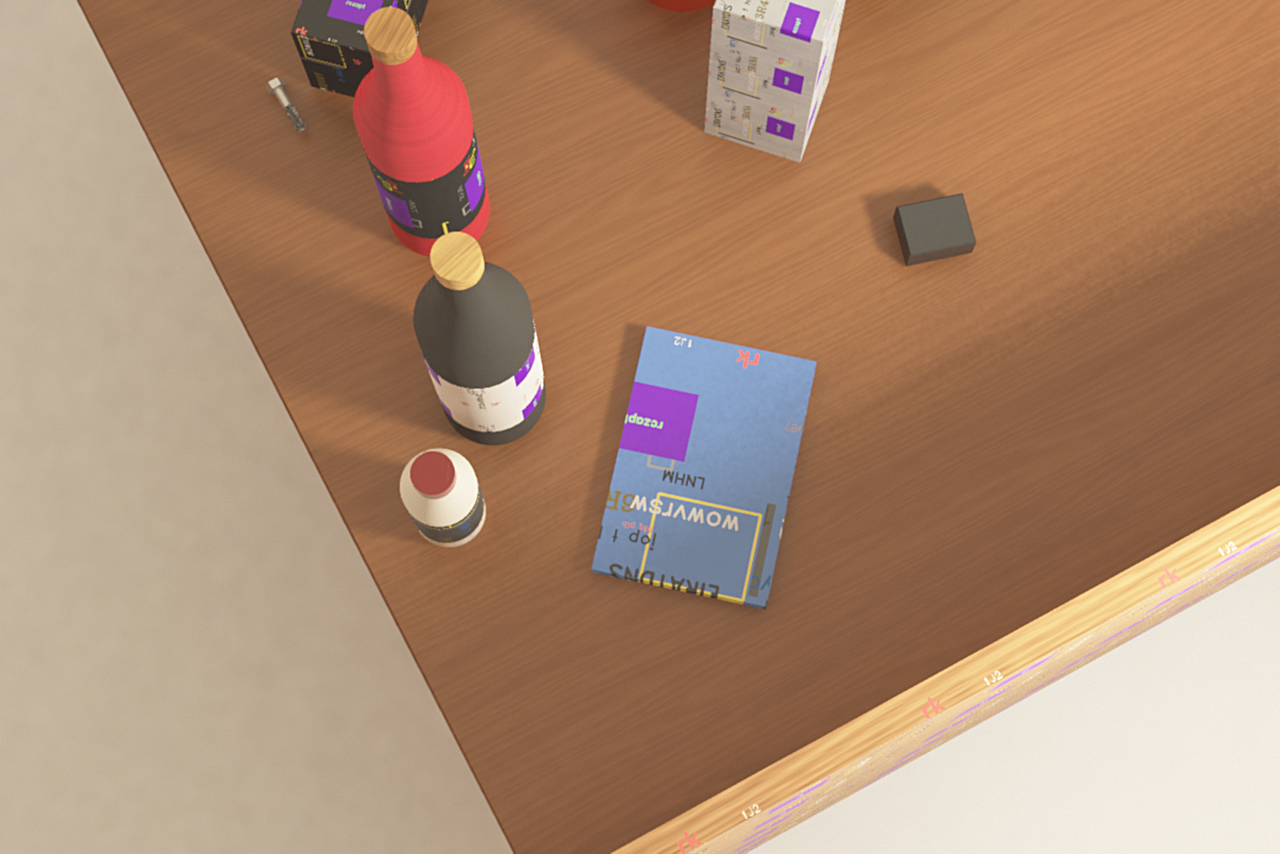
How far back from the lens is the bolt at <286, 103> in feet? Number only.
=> 4.9
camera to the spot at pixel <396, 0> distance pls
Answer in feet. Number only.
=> 4.7
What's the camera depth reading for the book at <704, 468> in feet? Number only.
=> 4.7
